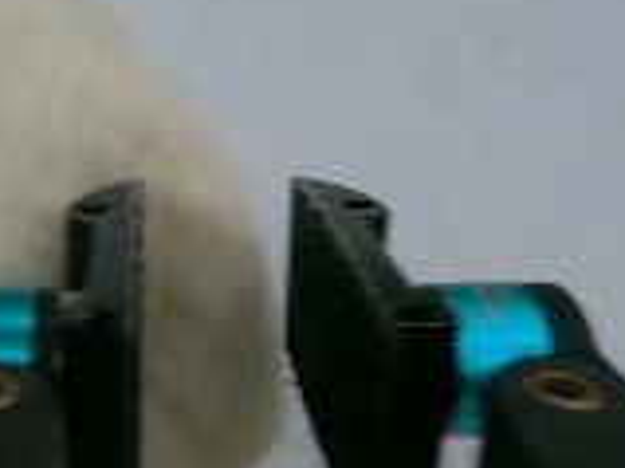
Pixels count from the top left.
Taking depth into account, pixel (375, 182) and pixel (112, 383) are 0.104 m apart.
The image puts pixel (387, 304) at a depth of 0.078 m.
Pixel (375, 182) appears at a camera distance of 0.169 m.
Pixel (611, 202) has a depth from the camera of 0.180 m.
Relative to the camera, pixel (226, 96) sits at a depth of 0.171 m.
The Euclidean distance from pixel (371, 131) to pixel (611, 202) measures 0.047 m.
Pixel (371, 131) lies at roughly 0.175 m from the camera.
